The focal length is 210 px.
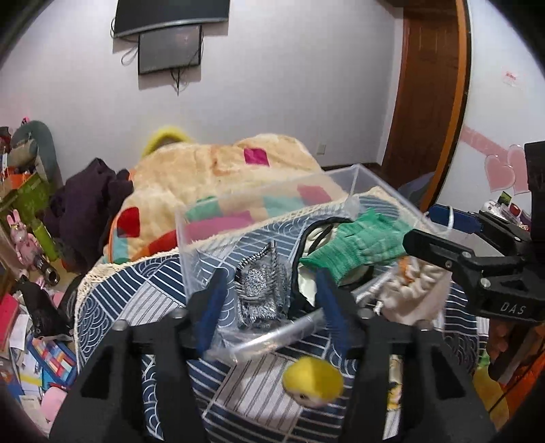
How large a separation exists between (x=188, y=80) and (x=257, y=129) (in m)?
0.626

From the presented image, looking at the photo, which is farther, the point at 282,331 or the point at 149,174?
the point at 149,174

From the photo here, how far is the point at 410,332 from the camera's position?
0.065 m

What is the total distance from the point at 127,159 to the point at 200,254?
1335 millimetres

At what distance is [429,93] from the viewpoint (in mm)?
1250

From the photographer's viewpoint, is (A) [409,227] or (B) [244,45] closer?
(A) [409,227]

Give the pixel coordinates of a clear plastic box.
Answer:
(259, 191)

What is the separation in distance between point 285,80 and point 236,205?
1.434m

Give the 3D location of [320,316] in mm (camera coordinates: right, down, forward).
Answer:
(32, 64, 127)

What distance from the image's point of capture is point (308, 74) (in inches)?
50.74

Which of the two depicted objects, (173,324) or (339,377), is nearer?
(173,324)

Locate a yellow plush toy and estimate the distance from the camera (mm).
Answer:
[313,378], 113 mm

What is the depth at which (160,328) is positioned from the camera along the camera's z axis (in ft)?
0.214

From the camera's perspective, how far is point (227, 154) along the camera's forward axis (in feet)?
2.165

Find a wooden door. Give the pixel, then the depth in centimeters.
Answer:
(429, 102), 129.3 centimeters

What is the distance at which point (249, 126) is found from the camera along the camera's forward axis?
1396 mm

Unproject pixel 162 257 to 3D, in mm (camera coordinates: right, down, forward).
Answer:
(-155, 51, 264)

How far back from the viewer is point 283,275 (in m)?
0.195

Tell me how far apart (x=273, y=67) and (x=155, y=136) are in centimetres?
92.9

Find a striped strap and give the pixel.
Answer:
(259, 293)

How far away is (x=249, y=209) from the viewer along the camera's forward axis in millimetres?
255
